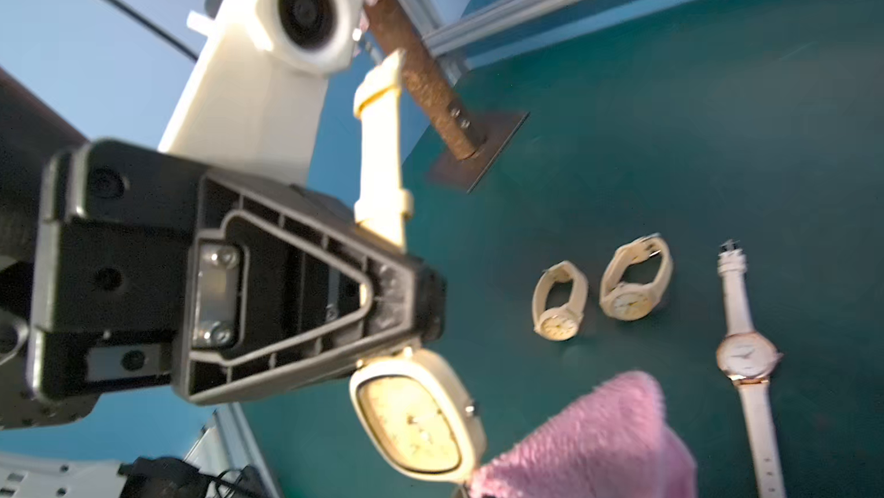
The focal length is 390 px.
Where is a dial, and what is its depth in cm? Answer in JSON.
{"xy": [403, 413], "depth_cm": 9.6}
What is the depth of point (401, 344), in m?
0.09
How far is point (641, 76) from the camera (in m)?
0.48
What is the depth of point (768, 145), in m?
0.33
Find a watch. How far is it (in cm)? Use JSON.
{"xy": [626, 302], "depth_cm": 30.1}
